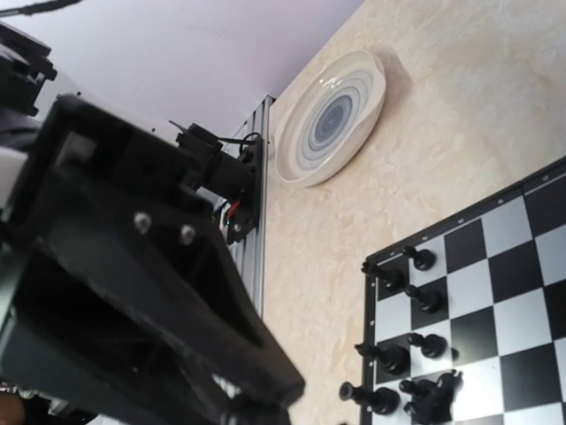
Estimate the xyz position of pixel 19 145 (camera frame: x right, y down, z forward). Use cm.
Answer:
(-10.2, -2.6, 16.2)

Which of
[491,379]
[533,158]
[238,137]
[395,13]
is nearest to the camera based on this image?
[491,379]

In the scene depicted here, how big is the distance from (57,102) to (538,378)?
0.244 meters

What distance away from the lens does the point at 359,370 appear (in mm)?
336

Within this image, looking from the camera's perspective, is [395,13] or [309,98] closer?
[395,13]

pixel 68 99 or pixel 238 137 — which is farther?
pixel 238 137

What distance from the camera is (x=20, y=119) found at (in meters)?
0.195

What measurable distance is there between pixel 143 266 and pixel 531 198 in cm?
23.9

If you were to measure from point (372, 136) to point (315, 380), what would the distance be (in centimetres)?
25.2

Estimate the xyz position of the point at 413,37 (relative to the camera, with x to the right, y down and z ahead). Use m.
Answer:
(0.154, -0.200, 0.486)

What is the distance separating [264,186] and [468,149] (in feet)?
1.161

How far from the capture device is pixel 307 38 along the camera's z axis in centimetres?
73.9

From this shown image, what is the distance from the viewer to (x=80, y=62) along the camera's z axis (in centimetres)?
77.0

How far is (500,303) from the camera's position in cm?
24.2

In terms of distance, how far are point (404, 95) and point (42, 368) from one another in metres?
0.424

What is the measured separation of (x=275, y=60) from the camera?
77.4 cm

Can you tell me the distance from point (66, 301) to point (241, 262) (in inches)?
18.45

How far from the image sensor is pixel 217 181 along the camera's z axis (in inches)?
25.75

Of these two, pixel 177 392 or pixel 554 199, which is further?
pixel 554 199

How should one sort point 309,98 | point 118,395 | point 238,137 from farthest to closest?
point 238,137 > point 309,98 > point 118,395

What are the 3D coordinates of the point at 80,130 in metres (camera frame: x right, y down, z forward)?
(-0.060, -0.025, 0.130)

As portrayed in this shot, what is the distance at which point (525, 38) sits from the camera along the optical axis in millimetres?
333

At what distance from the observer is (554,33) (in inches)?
12.13
